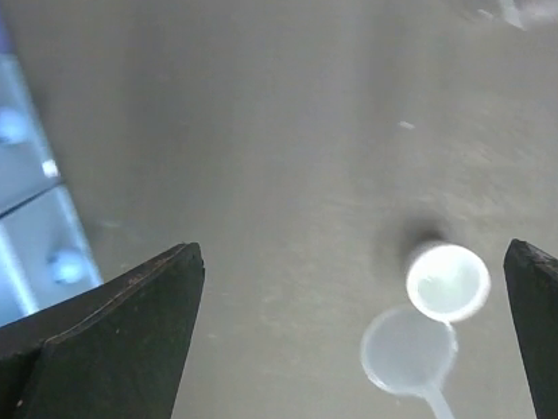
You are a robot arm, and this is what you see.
If you stood in front of the camera looking at it, would the white round cup be on your left?
Yes.
Drag the white round cup horizontally toward the nearest side edge of the frame. Which of its sides is at the back, right or left?
Left.
